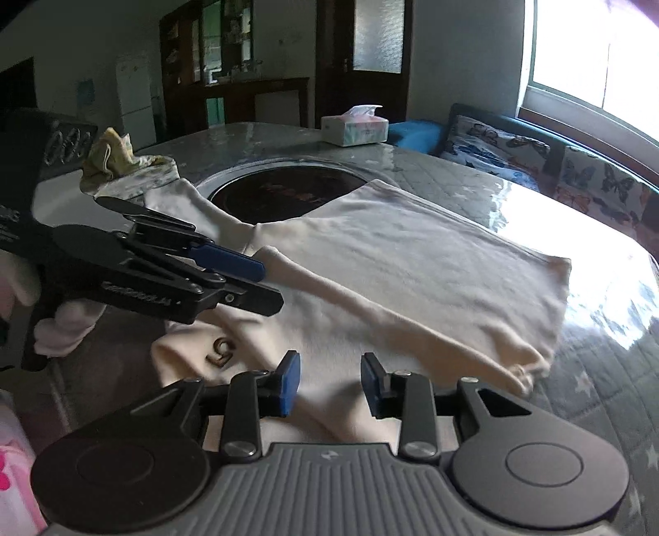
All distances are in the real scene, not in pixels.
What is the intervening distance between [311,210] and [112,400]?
0.295 meters

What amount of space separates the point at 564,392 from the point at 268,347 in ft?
0.693

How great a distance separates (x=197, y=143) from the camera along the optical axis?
0.668 meters

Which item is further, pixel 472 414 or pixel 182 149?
pixel 182 149

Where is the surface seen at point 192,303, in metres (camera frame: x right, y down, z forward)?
(-0.065, 0.008, 0.137)

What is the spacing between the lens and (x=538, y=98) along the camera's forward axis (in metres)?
1.621

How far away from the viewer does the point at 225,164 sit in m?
0.509

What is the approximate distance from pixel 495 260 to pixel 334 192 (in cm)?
23.0

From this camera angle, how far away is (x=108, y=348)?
19.0cm

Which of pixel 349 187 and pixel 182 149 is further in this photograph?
pixel 182 149

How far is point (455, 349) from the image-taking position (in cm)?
17.4

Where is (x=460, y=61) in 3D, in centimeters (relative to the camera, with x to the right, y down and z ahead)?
(85.3, -145.0, 144.7)

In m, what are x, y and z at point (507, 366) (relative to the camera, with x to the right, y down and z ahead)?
(0.117, 0.053, 0.172)

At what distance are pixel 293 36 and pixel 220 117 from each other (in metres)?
2.077

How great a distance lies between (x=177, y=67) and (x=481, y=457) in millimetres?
4944

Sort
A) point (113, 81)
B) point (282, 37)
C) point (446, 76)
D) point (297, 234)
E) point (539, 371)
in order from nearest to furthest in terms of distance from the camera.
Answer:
point (539, 371), point (297, 234), point (446, 76), point (282, 37), point (113, 81)

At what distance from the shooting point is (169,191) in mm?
397

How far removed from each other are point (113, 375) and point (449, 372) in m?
0.226

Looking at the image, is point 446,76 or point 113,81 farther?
point 113,81

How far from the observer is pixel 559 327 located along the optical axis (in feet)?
0.648

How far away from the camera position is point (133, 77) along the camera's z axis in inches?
107.72

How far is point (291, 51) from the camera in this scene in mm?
2110

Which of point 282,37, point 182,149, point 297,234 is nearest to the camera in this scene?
point 297,234
